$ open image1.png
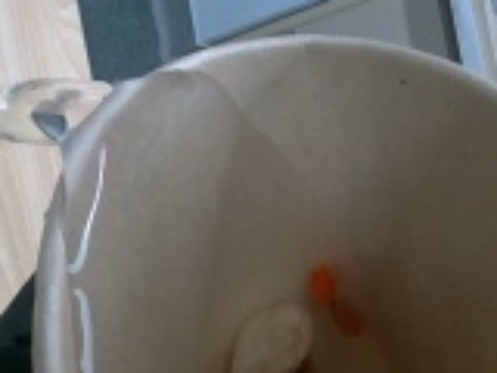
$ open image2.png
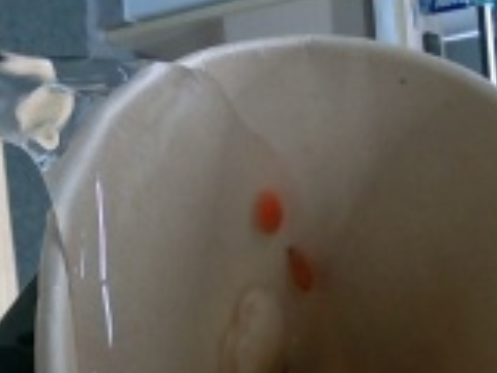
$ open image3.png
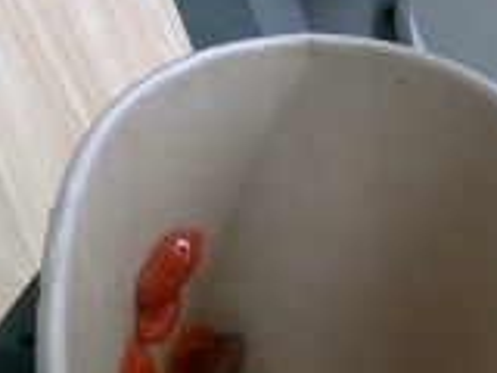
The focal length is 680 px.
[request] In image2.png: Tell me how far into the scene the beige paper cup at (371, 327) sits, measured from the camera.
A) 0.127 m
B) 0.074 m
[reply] A
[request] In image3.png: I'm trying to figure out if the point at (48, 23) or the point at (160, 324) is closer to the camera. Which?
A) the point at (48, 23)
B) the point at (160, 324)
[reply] B
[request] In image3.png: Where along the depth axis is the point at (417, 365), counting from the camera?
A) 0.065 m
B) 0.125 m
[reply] B
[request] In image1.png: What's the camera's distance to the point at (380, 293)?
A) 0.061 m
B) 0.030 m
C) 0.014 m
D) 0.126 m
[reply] D
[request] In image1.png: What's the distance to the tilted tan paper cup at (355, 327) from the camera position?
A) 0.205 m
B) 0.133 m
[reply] B
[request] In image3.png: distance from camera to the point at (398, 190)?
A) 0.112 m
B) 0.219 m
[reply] A
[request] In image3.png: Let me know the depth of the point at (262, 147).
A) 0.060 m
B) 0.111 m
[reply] B
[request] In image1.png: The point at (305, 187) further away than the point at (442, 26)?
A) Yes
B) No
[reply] B
